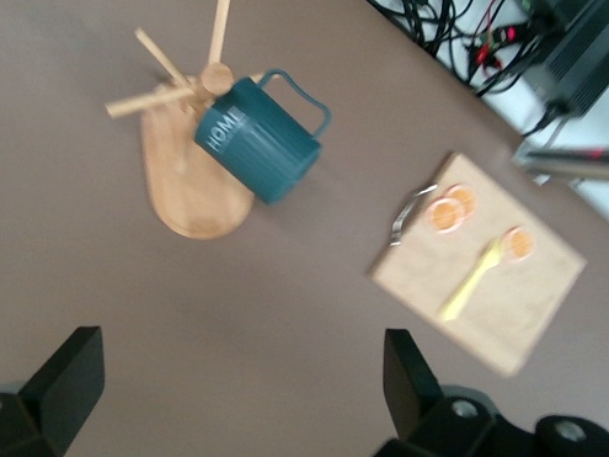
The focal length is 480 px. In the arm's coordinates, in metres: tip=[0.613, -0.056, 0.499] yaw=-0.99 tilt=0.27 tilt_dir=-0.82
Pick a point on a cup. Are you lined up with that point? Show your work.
Cup: pixel (257, 142)
Where the gripper would land: (171, 209)
Gap right in the image ≈ 0.065 m
Gap up in the image ≈ 0.081 m
Image right, in the arm's axes = (cos(yaw), sin(yaw)) = (cos(-0.99), sin(-0.99)) = (0.549, -0.836)
Image up, in the arm's axes = (-sin(yaw), cos(yaw)) = (0.836, 0.549)
Move = gap right · image right + gap up · image up = 0.065 · (0.549, -0.836) + 0.081 · (0.836, 0.549) = (0.103, -0.010) m
New position = tip + move = (0.613, -0.056) + (0.103, -0.010) = (0.716, -0.066) m
Distance to move = √(0.103² + (-0.010)²) = 0.103 m
Lined up (within 0.02 m)? 0.103 ≥ 0.02, so no
